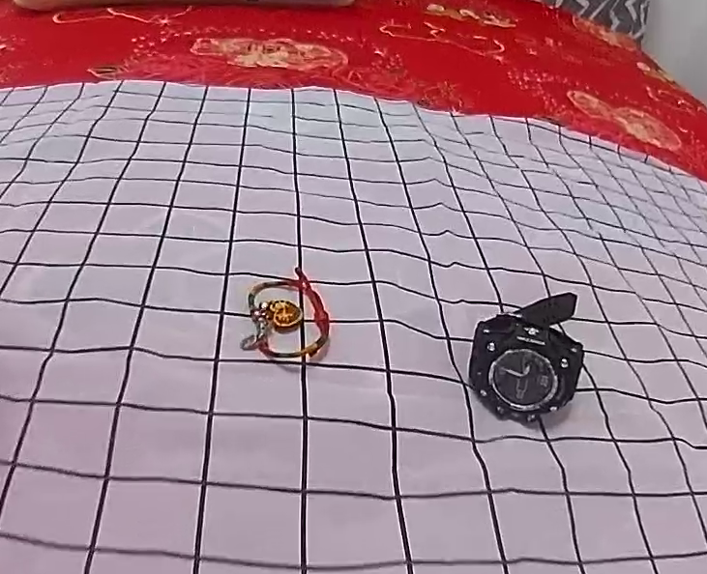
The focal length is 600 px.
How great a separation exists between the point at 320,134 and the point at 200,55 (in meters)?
0.293

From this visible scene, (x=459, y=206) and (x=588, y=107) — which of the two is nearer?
(x=459, y=206)

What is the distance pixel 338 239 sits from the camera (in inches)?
16.78

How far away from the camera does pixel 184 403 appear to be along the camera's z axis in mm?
284

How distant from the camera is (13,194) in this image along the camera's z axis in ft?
1.352

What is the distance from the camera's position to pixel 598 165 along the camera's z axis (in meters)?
0.665

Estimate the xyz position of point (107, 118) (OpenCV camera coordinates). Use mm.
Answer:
(-231, -176, 534)

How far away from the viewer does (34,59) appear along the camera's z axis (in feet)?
2.324

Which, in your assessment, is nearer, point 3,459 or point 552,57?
point 3,459

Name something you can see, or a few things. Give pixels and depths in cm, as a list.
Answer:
- checked cloth [256,552]: 23.4 cm
- black wristwatch [524,365]: 31.6 cm
- red bedspread [450,40]: 102.7 cm
- gold charm [287,325]: 33.8 cm

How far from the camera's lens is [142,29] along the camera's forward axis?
85.0cm

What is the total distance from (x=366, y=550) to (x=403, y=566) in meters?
0.019

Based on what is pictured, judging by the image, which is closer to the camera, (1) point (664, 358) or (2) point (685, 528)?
(2) point (685, 528)

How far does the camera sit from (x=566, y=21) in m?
1.502

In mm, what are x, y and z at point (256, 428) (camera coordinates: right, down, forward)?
(-47, 69, 282)

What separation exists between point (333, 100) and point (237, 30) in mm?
347

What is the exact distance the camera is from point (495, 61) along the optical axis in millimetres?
982

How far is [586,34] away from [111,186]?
1.489 m
